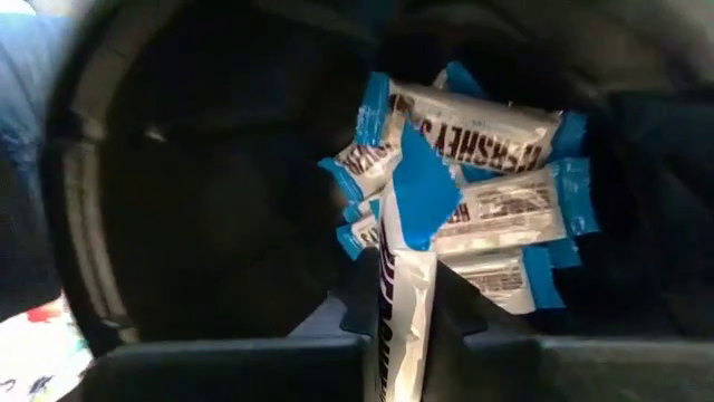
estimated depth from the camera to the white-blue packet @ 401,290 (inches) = 2.9
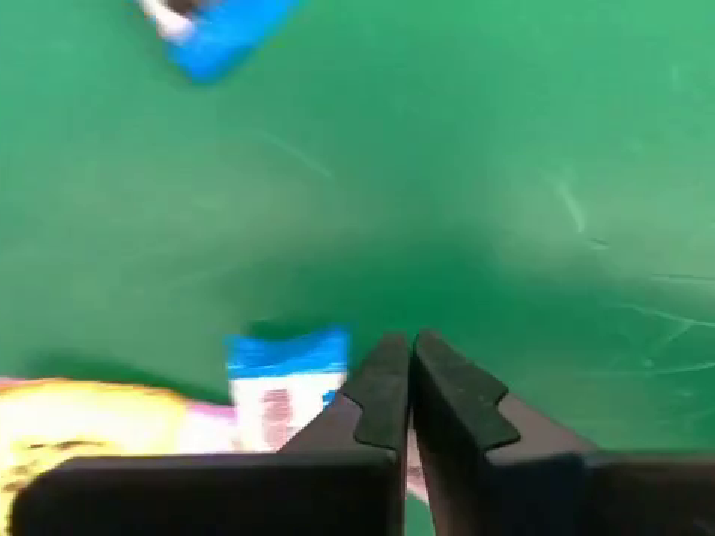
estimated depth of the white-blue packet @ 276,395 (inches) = 5.1
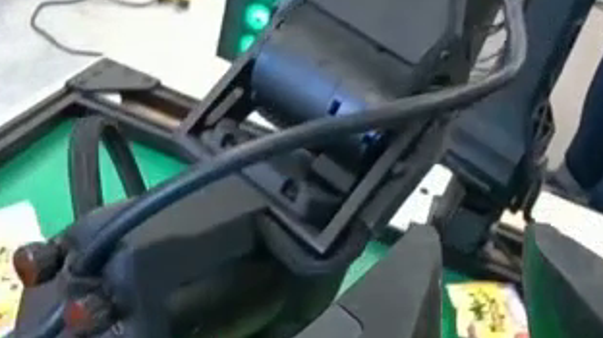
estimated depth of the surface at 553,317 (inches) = 3.2
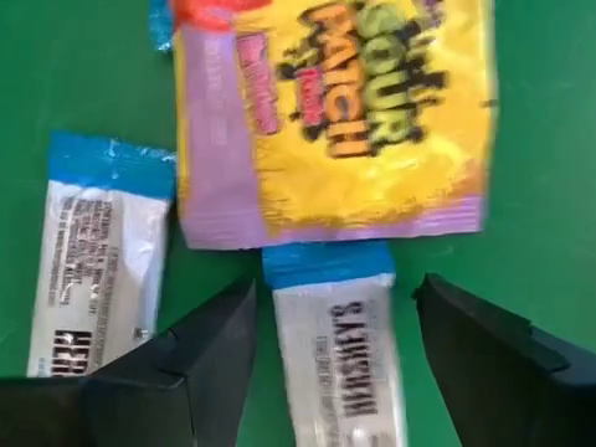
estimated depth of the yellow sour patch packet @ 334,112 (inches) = 3.8
